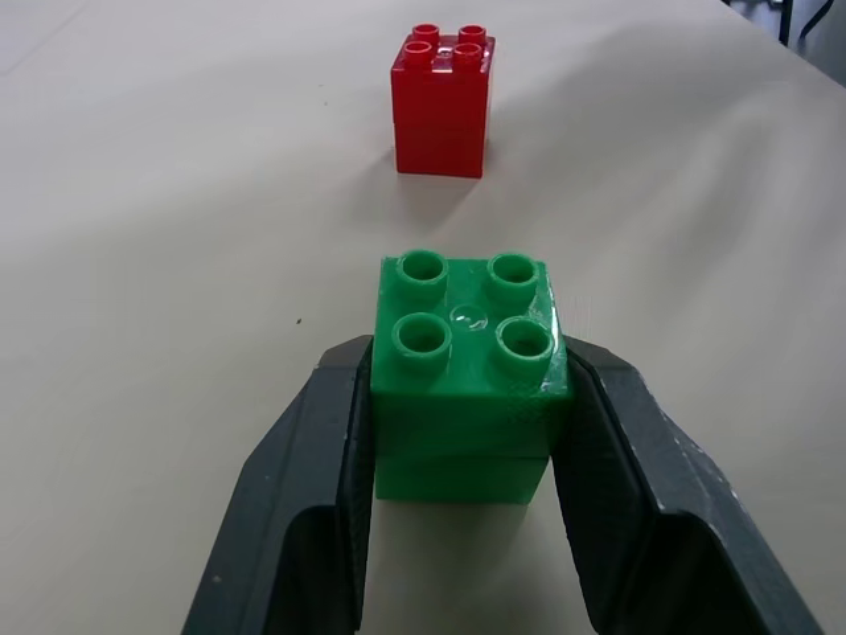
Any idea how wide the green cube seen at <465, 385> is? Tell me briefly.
Probably around 3 cm.
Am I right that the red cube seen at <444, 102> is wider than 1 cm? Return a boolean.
true
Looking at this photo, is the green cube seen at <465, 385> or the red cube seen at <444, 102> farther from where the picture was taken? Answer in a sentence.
The red cube lies farther out.
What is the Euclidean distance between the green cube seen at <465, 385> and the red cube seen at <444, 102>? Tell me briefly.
12 cm or so.
